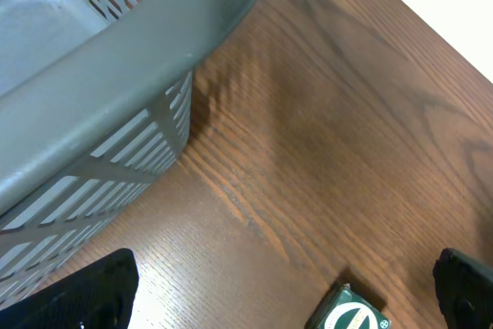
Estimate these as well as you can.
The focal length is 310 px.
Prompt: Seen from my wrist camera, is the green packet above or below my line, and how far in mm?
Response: down by 202 millimeters

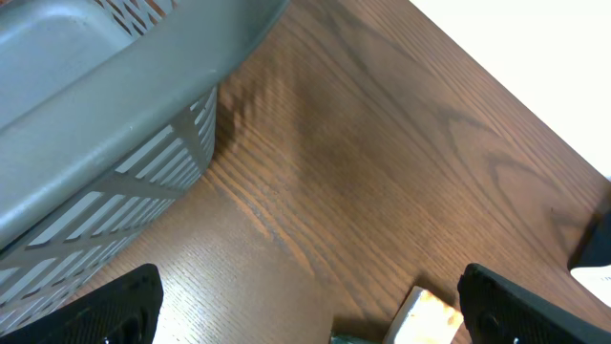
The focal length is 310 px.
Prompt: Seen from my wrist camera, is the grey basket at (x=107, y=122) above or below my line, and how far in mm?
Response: up by 49 millimeters

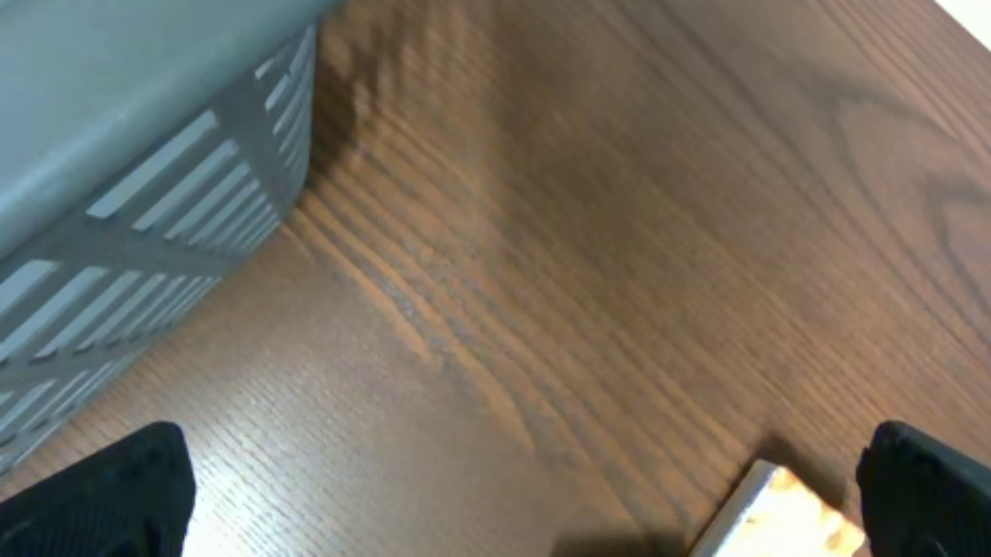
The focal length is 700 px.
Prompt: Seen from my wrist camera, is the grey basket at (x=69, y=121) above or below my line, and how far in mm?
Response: up by 47 millimeters

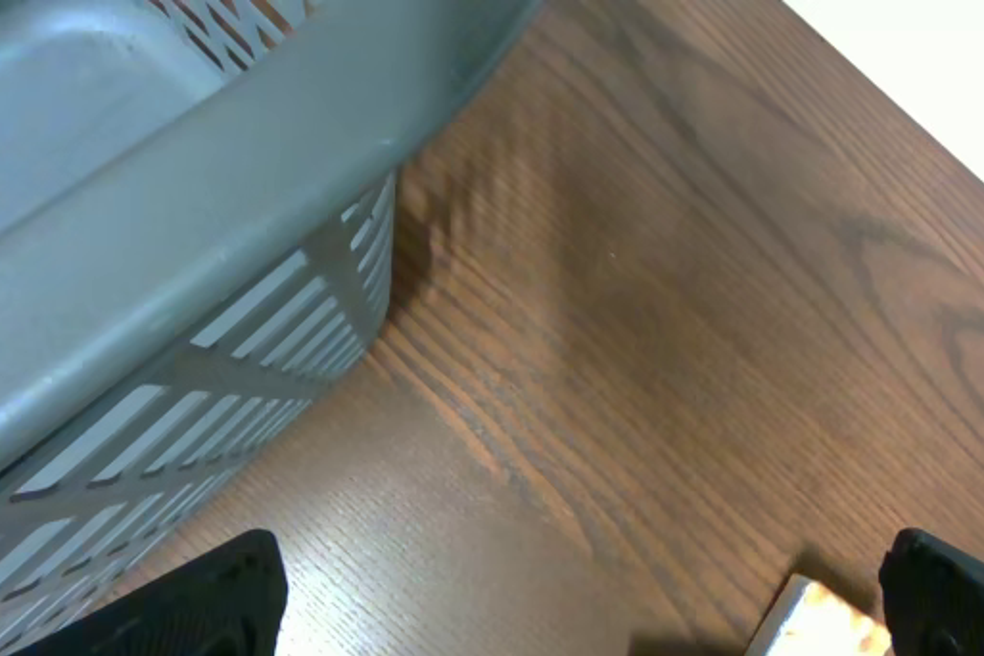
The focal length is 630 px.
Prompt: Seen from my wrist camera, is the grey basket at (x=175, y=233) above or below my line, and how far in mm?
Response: up by 51 millimeters

